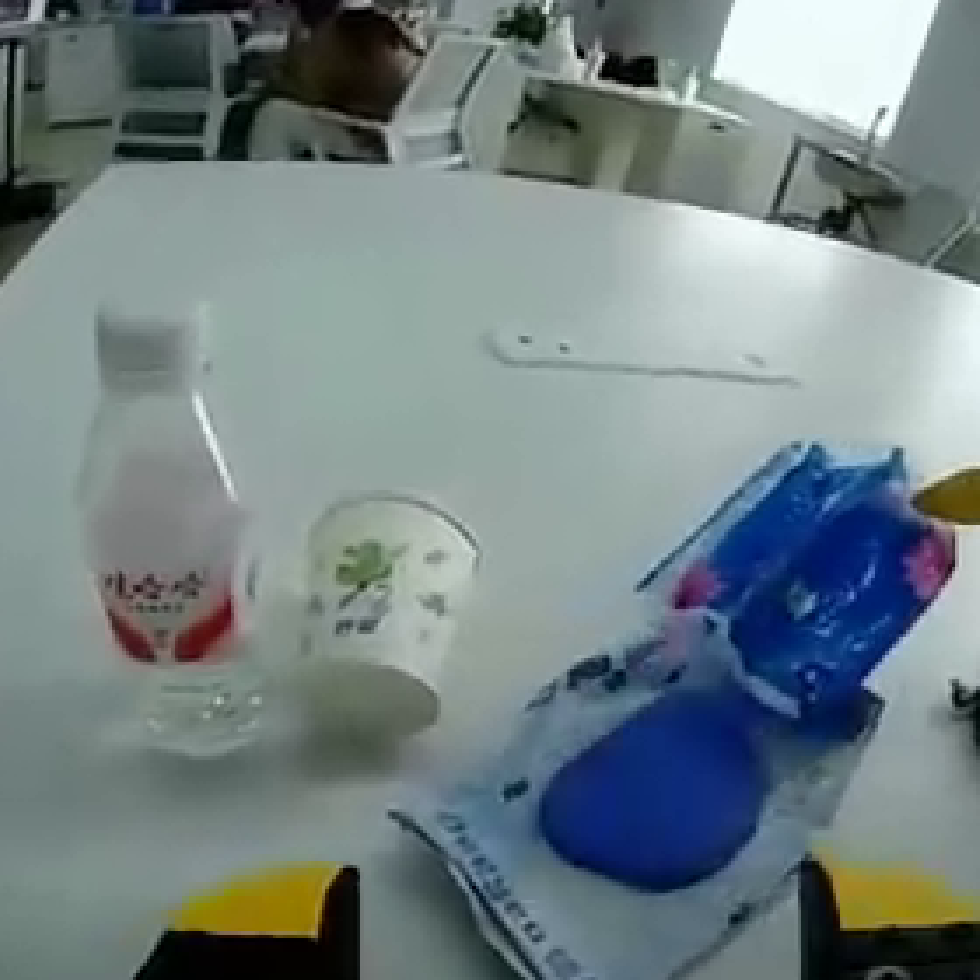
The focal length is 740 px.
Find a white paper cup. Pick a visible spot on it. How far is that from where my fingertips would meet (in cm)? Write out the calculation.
Where the fingertips would meet: pixel (568, 832), depth ~ 12.4 cm
White paper cup: pixel (393, 554), depth ~ 27.6 cm
Forward = object depth - fingertip depth = 27.6 - 12.4 = 15.2 cm
Right of the fingertips ~ -7.0 cm
Down from the fingertips ~ -4.8 cm
Distance = sqrt(forward**2 + right**2 + down**2) = sqrt(15.2**2 + (-7.0)**2 + (-4.8)**2) = 17.4 cm
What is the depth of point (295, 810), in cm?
24.7
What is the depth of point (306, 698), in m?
0.28
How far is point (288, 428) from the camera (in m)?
0.42
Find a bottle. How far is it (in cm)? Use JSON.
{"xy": [159, 502], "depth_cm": 17.5}
